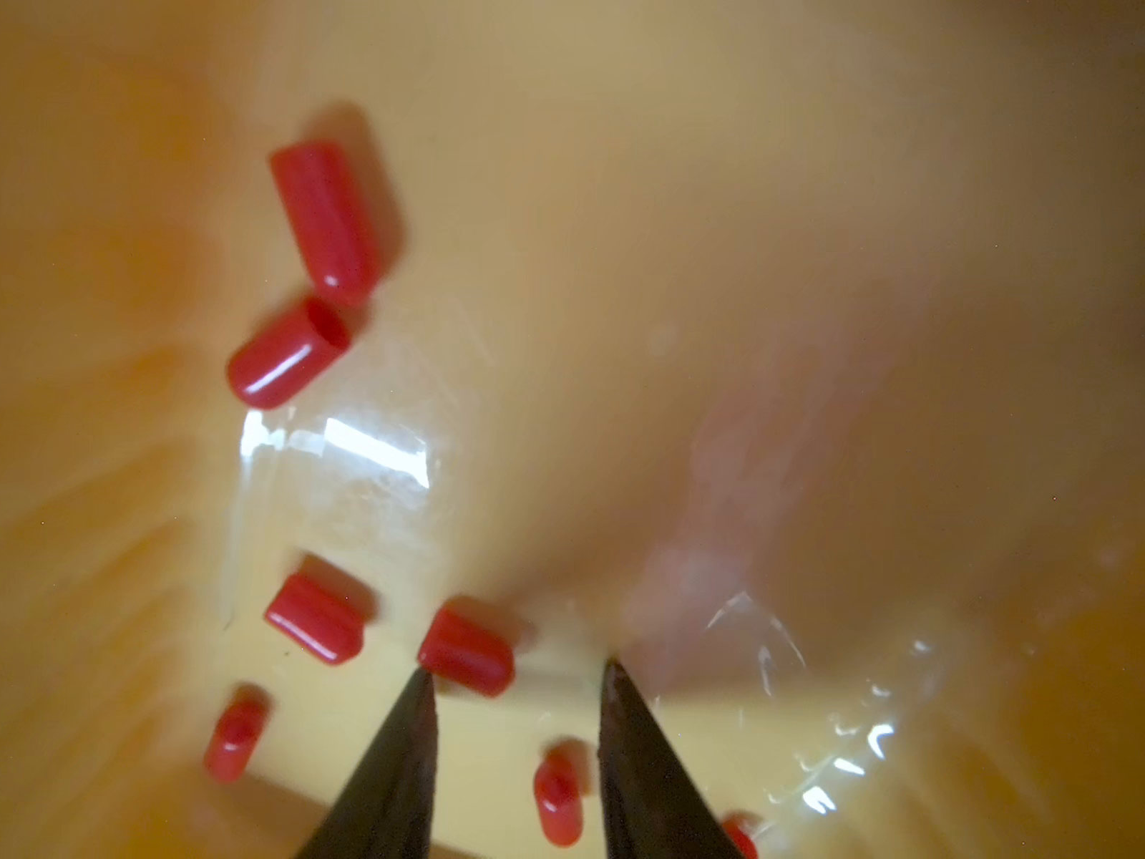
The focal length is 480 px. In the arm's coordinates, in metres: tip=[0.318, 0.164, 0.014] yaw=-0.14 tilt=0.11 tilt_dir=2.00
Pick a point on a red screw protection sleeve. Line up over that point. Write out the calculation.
Red screw protection sleeve: pixel (467, 654)
Where the gripper would land: (519, 679)
Gap right in the picture ≈ -0.010 m
Gap up in the picture ≈ 0.011 m
Picture right, in the arm's axes = (cos(yaw), sin(yaw)) = (cos(-0.14), sin(-0.14)) = (0.990, -0.140)
Picture up, in the arm's axes = (-sin(yaw), cos(yaw)) = (0.140, 0.990)
Move = gap right · picture right + gap up · picture up = -0.010 · (0.990, -0.140) + 0.011 · (0.140, 0.990) = (-0.008, 0.012) m
Goal = tip + move = (0.318, 0.164) + (-0.008, 0.012) = (0.310, 0.176) m
Distance to move = √((-0.008)² + 0.012²) = 0.014 m
Lined up before moving (within 0.02 m)? 0.014 < 0.02, so yes
